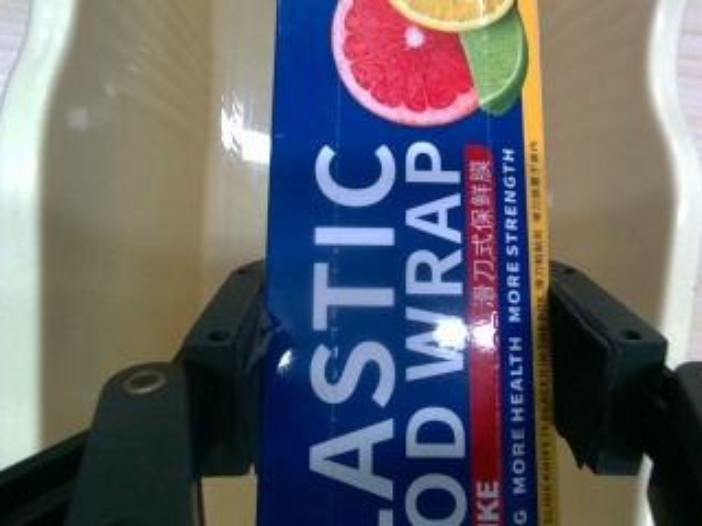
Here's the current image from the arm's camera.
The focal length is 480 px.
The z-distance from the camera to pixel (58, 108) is 11 cm.
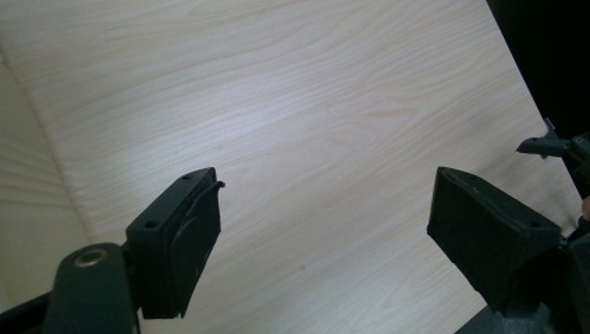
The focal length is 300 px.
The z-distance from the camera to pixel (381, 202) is 32 cm.
